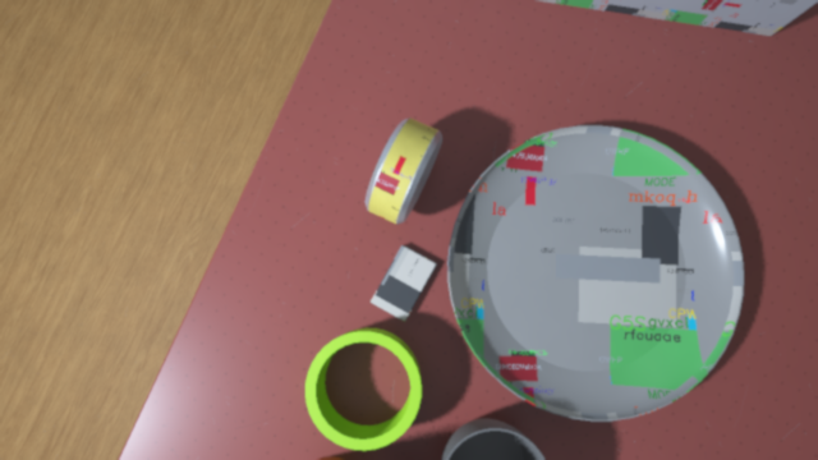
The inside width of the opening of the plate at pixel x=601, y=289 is 24.5 cm.
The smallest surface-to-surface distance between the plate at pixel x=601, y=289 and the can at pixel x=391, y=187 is 3.8 cm.
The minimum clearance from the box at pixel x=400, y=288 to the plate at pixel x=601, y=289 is 1.8 cm.
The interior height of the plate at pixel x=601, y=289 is 2.6 cm.
